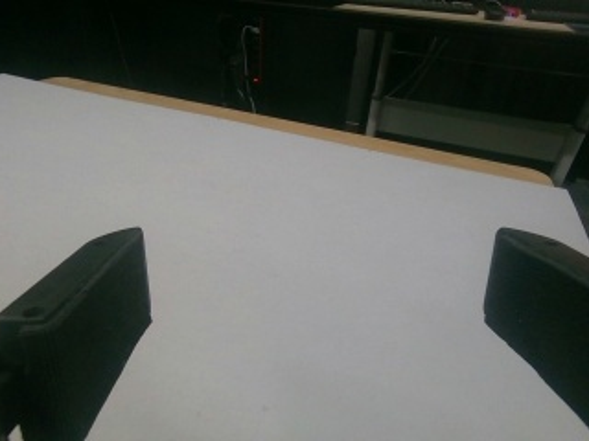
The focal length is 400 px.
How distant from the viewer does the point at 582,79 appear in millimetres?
1735

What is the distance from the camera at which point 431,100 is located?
2.00m

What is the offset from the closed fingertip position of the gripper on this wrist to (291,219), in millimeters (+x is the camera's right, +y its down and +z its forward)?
(-5, -7, 211)

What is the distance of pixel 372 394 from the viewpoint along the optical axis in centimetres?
19.4

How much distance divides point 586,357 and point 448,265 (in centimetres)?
22.3

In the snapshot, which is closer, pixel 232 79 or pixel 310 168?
pixel 310 168

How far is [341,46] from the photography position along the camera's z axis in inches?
74.97

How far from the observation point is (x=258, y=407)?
0.597 feet

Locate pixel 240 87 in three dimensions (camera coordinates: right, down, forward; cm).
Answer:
(-28.1, -68.6, 204.1)

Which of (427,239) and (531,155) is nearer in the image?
(427,239)

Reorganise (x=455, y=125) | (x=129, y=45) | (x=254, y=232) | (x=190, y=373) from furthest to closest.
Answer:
(x=455, y=125)
(x=129, y=45)
(x=254, y=232)
(x=190, y=373)

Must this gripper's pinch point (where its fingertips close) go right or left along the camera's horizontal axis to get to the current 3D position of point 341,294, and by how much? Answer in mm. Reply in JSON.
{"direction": "right", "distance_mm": 27}

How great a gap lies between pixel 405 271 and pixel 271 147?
23.1 centimetres

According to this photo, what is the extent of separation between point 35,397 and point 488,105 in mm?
2156

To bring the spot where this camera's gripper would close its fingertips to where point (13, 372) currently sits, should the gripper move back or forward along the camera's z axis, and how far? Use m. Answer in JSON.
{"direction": "back", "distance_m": 0.056}

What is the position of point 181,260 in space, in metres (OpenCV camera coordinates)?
(-0.077, 0.027, 0.267)

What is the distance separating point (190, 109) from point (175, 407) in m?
0.51

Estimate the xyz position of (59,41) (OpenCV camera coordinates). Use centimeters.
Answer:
(-78.9, -60.4, 129.2)

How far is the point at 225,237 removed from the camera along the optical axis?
29.4 cm

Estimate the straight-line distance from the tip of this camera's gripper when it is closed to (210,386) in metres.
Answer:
0.11

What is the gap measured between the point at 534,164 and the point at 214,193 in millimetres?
1711

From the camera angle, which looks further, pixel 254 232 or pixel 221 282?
pixel 254 232

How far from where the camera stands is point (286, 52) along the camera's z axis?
6.632 feet

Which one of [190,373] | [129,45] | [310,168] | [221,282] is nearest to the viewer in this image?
[190,373]

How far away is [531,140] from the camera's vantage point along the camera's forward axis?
63.43 inches

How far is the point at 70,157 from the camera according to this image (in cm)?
38.8

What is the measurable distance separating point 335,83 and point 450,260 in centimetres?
183.5
